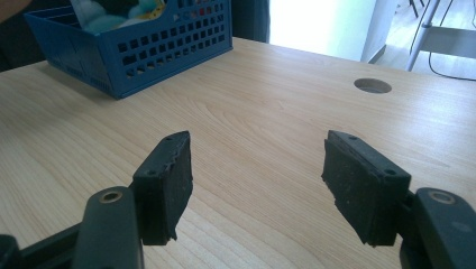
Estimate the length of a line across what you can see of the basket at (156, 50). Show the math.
Actual size ≈ 34.9 cm
Edge pixels: (43, 54), (233, 45)
Size in pixels = sqrt((233 - 43)^2 + (54 - 45)^2) = 190 px
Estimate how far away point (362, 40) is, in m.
1.65
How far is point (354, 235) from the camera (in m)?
0.17
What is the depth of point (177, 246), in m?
0.17
